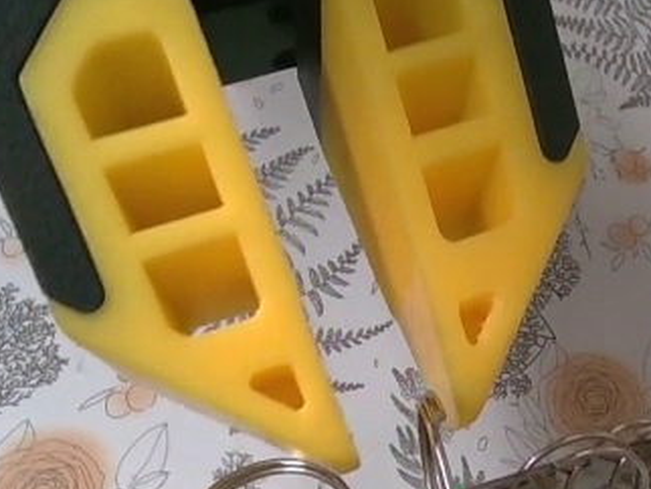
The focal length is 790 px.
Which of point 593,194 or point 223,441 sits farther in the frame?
point 593,194

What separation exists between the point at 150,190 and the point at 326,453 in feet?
0.12

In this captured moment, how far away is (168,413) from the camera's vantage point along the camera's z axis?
285 millimetres

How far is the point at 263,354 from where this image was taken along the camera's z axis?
0.09 m

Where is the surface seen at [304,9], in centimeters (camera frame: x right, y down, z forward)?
(-0.3, -3.5, 12.3)

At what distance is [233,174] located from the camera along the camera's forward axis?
9.4 cm

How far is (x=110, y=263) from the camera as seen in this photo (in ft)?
0.30

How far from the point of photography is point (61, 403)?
0.29m

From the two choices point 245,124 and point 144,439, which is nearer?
point 144,439

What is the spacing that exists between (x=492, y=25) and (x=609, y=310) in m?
0.23

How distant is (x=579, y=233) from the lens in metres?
0.32

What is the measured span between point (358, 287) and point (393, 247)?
0.20 m

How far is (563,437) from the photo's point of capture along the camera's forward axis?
27.7cm

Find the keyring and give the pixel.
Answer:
(605, 477)

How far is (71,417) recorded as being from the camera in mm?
286

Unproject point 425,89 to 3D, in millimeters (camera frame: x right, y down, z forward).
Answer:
(13, -19, 100)

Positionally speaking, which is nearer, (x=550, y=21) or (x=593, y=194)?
(x=550, y=21)

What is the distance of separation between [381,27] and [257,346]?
44 mm
